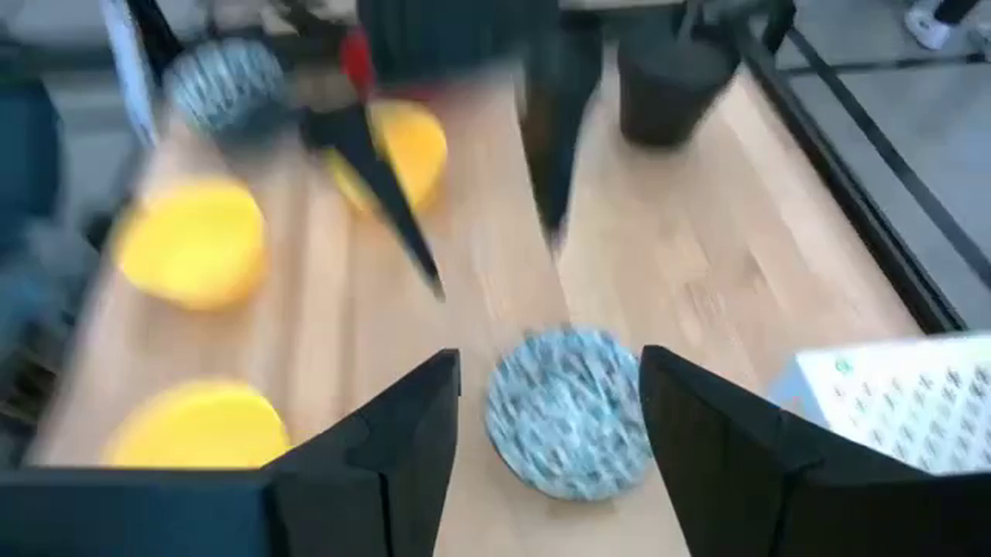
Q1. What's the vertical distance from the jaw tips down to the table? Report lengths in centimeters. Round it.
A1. 28 cm

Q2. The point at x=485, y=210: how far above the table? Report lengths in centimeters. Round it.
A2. 0 cm

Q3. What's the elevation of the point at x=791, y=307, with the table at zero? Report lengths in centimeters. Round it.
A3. 0 cm

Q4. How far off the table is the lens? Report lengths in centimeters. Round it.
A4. 38 cm

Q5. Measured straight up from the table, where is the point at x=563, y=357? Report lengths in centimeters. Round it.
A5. 3 cm

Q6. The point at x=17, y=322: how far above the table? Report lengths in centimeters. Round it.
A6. 3 cm

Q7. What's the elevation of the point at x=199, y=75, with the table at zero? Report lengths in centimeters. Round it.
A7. 4 cm

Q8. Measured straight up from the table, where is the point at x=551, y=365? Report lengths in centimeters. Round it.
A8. 3 cm

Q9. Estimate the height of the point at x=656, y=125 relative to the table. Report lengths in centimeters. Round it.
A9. 4 cm

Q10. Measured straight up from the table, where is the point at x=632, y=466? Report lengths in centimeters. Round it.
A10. 3 cm

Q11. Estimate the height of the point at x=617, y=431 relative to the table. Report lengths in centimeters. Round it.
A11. 2 cm

